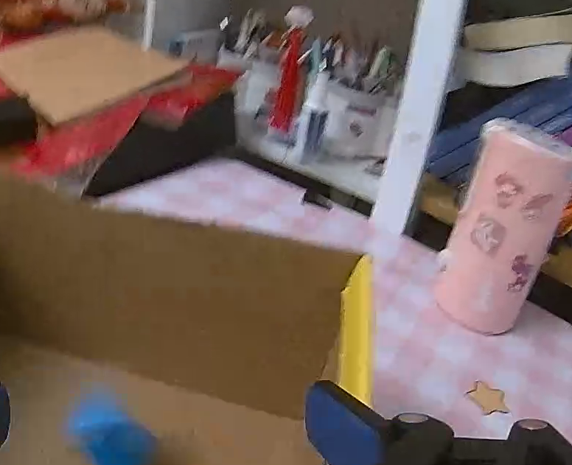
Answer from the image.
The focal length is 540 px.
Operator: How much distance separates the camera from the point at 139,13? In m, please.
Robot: 0.768 m
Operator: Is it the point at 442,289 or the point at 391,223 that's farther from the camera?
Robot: the point at 391,223
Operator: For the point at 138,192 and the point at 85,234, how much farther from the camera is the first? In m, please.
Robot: 0.264 m
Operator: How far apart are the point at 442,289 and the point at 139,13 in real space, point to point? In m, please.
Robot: 0.596 m
